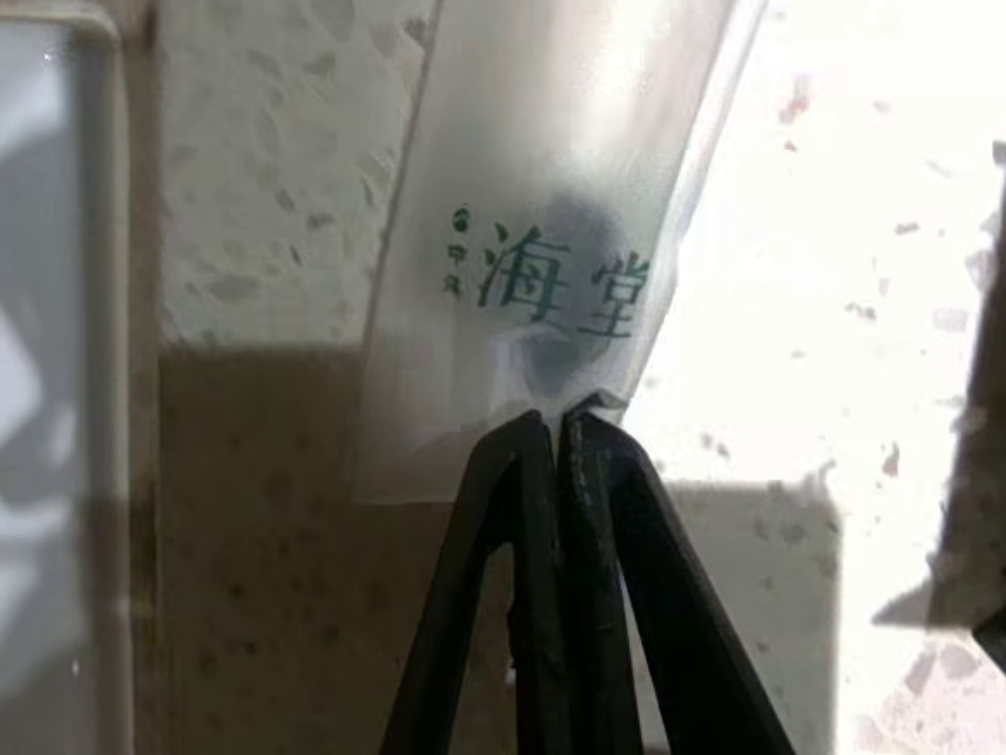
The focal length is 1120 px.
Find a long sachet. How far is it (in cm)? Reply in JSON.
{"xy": [556, 184], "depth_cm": 12.2}
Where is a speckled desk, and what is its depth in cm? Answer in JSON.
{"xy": [822, 306], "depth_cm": 13.1}
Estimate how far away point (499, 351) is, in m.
0.128
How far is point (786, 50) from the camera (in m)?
0.123
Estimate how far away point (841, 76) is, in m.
0.124
